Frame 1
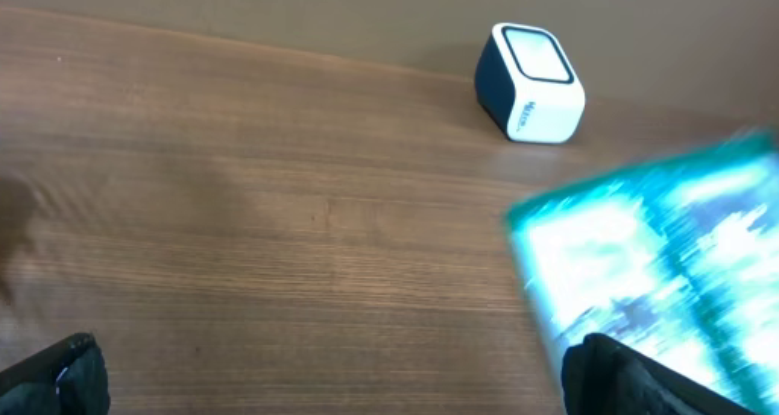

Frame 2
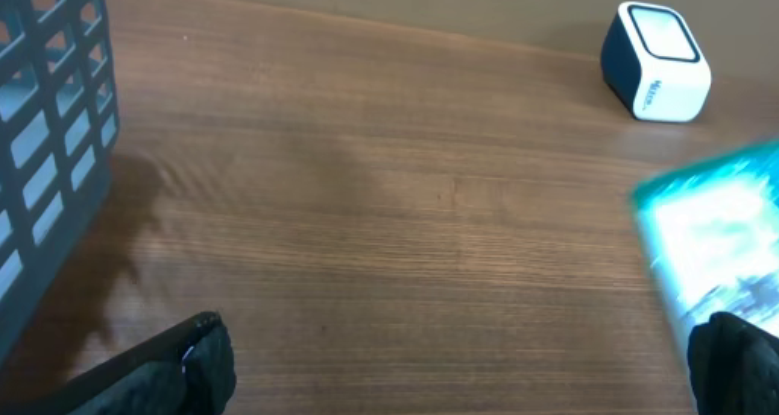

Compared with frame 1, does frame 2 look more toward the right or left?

Left.

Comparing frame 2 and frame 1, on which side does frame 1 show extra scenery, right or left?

Right.

